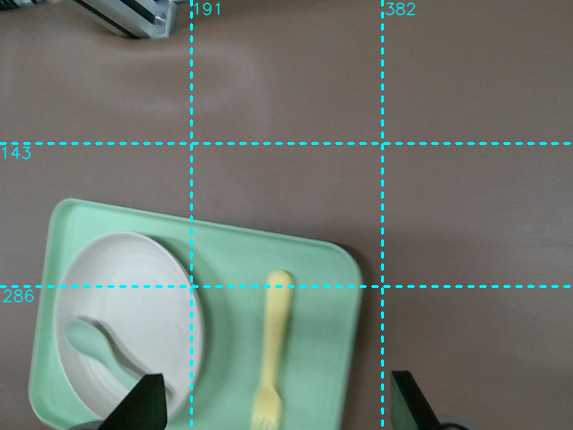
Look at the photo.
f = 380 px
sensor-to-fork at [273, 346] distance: 347 millimetres
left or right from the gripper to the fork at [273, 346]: Left
